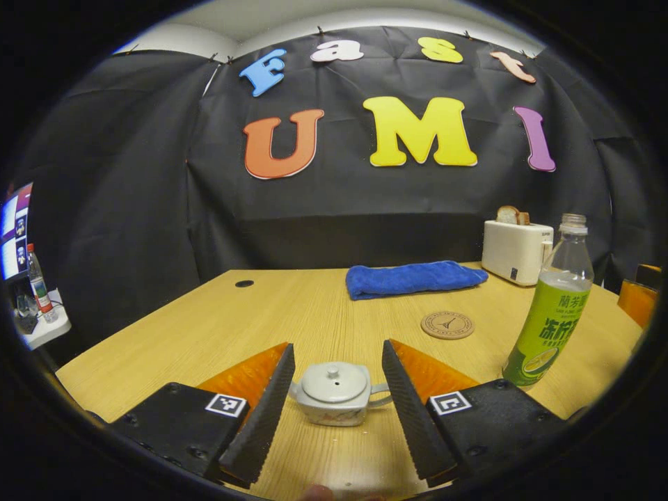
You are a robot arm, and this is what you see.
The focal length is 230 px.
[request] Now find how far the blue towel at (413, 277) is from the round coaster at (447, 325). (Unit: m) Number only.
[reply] 0.201
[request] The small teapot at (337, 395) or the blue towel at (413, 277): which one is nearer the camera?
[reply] small teapot
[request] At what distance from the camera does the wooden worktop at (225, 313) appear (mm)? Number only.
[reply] 403
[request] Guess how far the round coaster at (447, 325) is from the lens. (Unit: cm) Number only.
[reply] 30.4
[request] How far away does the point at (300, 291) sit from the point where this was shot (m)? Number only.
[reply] 0.534
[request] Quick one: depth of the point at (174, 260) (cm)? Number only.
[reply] 70.7
